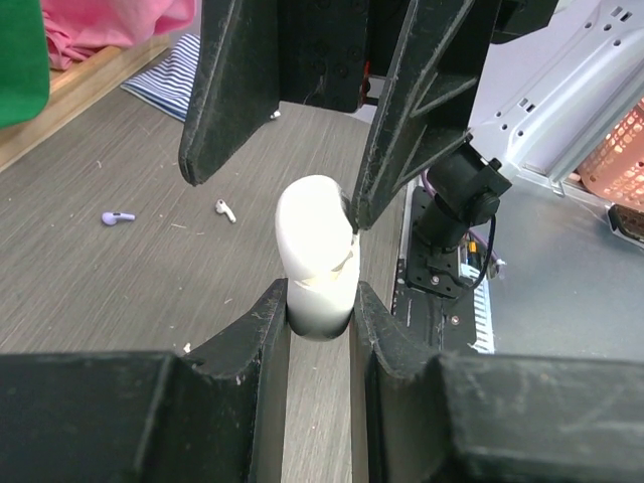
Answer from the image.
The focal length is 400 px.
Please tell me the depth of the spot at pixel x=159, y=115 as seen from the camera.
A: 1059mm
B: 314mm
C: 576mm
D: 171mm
C
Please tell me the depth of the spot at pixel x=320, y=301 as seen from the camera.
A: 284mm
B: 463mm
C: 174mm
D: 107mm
D
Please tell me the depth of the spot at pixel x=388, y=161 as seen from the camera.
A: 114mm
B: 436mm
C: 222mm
A
